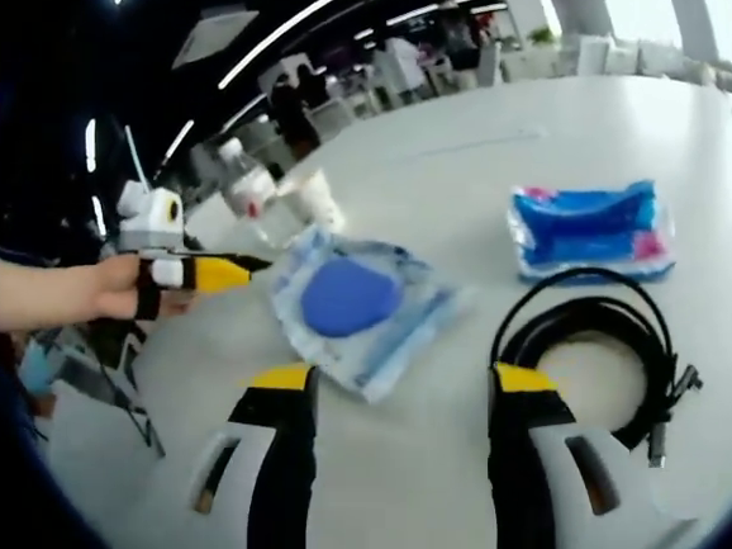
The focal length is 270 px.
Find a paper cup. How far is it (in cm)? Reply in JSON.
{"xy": [308, 197], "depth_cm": 30.5}
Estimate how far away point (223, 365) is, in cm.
22.7
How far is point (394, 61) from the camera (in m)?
2.155
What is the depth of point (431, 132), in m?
0.553
